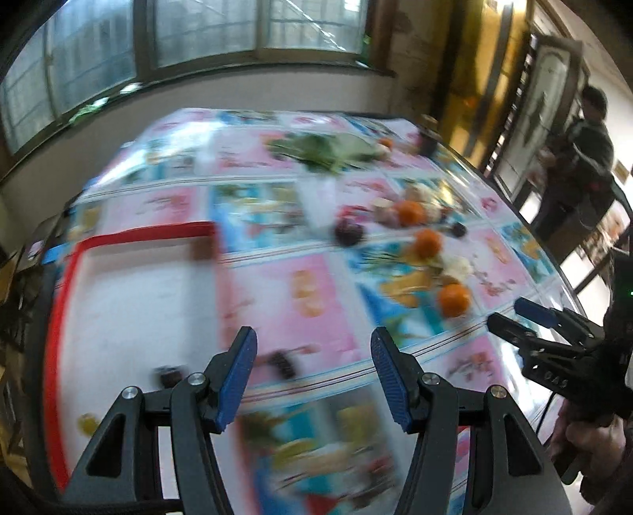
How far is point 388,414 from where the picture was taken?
164 mm

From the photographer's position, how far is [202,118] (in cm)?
37.9

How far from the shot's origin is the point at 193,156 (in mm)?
316

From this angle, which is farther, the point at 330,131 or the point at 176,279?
the point at 330,131

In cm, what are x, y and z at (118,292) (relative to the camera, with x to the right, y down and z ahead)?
(-20.5, 2.6, 19.6)

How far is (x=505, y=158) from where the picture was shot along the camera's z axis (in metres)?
1.585

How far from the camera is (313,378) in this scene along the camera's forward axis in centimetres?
18.1

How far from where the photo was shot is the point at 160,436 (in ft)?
0.423

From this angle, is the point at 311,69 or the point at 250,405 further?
the point at 311,69

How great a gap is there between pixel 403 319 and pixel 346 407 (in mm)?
99

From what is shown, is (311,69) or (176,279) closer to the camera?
(176,279)

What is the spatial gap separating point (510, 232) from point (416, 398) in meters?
0.410

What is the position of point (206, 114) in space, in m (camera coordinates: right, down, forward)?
(-0.221, -0.315, 0.395)

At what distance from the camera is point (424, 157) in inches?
17.82

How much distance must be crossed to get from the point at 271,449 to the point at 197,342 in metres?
0.107

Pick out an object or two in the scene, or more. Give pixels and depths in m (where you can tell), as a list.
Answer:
- patterned tablecloth (289, 285): 0.233 m
- dark round fruit (348, 232): 0.262 m
- red-rimmed tray (131, 238): 0.215 m
- yellow-green fruit (88, 423)

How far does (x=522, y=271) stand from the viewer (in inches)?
10.63

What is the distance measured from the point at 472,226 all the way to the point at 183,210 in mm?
414
